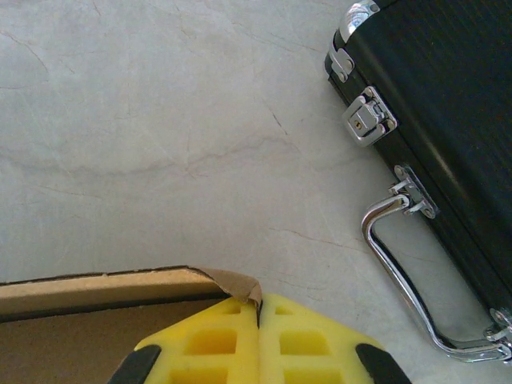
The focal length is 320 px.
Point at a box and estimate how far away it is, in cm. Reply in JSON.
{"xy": [70, 328], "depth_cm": 18.9}
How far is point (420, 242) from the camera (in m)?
0.20
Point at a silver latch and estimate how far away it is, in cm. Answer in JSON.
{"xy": [369, 120], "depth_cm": 17.1}
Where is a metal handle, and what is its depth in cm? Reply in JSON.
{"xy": [482, 350], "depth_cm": 17.5}
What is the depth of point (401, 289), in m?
0.19
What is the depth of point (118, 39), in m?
0.22
